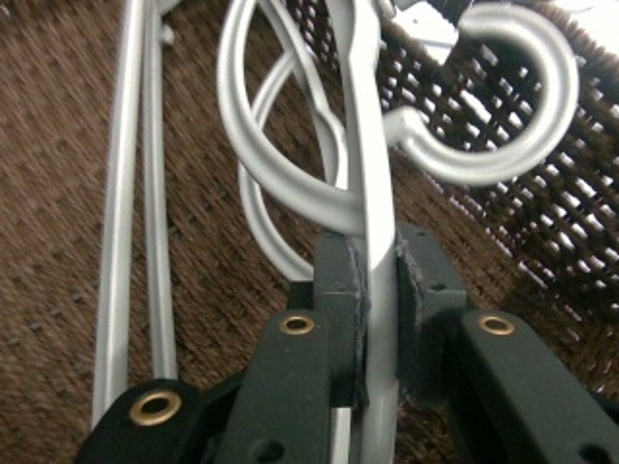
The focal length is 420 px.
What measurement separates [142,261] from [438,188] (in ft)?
0.543

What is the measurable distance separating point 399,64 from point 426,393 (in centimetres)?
18.1

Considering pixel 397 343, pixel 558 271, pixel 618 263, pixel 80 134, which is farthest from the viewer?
pixel 80 134

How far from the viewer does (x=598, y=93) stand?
147 millimetres

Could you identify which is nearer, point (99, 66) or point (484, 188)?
point (484, 188)

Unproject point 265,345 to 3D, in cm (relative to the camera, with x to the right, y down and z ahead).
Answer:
(-0.7, 1.7, 6.5)

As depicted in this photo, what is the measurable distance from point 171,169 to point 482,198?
17.1 centimetres

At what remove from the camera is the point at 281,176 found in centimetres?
9.9

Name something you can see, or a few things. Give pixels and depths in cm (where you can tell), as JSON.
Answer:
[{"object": "grey hanger", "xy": [362, 145]}, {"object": "hook", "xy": [558, 80], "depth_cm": 11.0}]

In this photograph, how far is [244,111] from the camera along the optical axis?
111mm

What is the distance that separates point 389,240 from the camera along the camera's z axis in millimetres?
94

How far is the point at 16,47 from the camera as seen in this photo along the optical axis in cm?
24.9

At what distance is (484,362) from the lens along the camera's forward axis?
0.061 meters

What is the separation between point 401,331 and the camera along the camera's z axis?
0.084 metres

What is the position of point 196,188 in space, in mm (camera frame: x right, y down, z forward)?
(-60, -23, 229)

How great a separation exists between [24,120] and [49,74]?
3.2 cm

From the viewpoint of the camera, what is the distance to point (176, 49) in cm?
25.9

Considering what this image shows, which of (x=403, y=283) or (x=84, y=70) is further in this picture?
(x=84, y=70)
